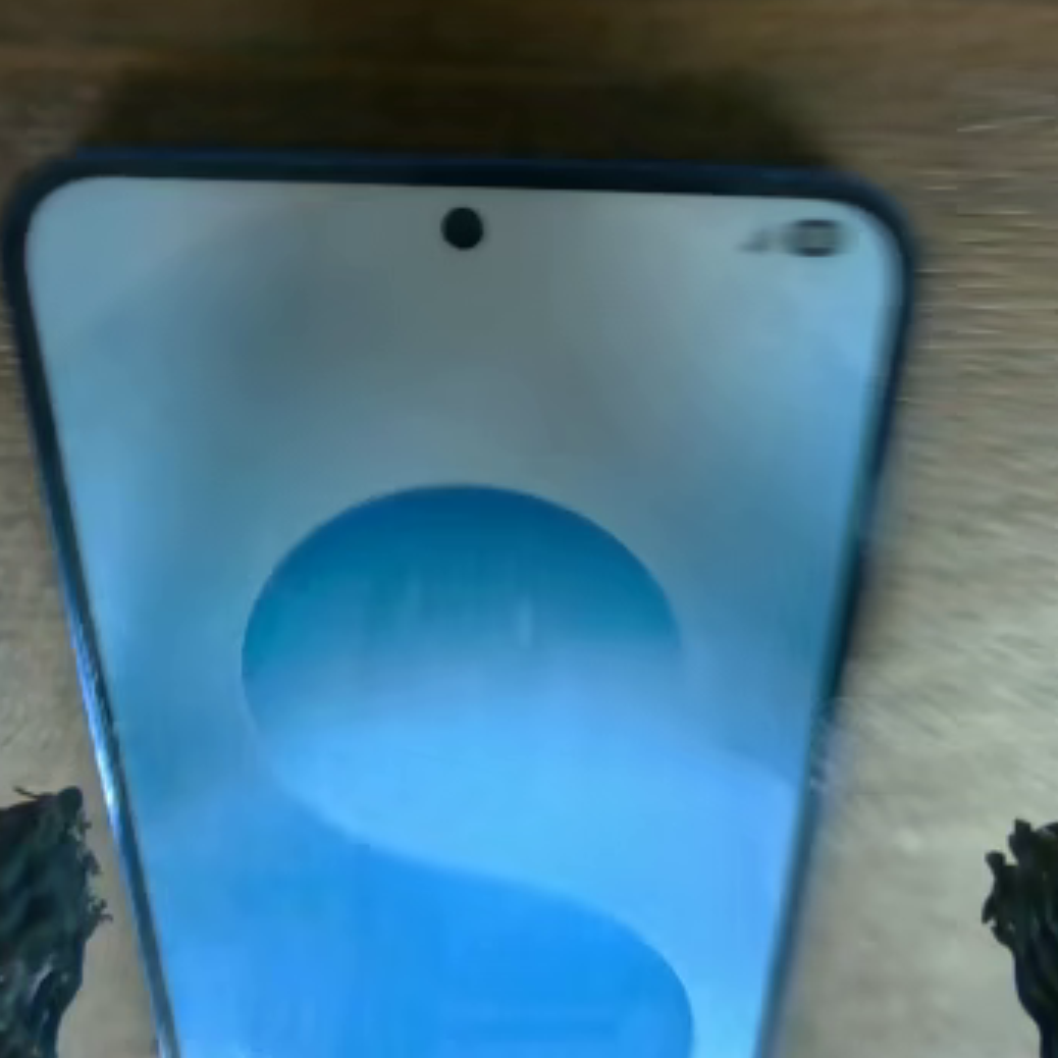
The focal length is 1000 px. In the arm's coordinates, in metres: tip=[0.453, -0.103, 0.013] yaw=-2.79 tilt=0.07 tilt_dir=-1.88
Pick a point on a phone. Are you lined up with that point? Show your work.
Phone: pixel (460, 402)
Where the gripper would land: (556, 788)
Error right in the picture: about -0.009 m
Error up in the picture: about 0.044 m
Picture right, in the arm's axes = (cos(yaw), sin(yaw)) = (cos(-2.79), sin(-2.79)) = (-0.939, -0.344)
Picture up, in the arm's axes = (-sin(yaw), cos(yaw)) = (0.344, -0.939)
Move = error right * picture right + error up * picture up = -0.009 * (-0.939, -0.344) + 0.044 * (0.344, -0.939) = (0.024, -0.038) m
Goal = tip + move = (0.453, -0.103) + (0.024, -0.038) = (0.477, -0.141) m
Distance to move = sqrt(0.024^2 + (-0.038)^2) = 0.045 m
Lined up (within 0.02 m)? 0.045 >= 0.02, so no
